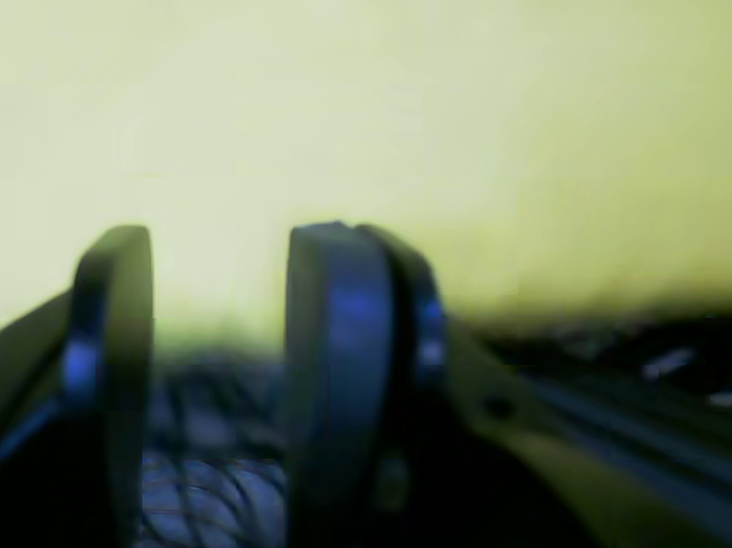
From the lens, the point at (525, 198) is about 197 mm away.
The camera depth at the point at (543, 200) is 198 mm.
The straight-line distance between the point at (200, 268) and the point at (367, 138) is 48 mm.
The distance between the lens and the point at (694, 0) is 203 mm.
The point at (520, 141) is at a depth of 195 mm.
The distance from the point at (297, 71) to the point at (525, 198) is 61 mm.
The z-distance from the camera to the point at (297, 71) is 179 mm.
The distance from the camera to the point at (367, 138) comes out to 185 mm.
